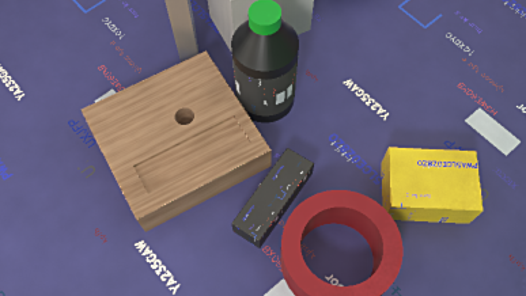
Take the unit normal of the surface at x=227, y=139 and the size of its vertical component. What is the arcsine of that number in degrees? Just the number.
90

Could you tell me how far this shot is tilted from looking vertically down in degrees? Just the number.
28

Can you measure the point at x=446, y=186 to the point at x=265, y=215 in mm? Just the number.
179

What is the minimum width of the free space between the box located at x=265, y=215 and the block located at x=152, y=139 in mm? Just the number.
9

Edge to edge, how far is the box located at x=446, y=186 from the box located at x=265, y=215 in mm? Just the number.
74

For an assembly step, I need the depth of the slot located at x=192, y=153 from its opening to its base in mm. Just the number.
4

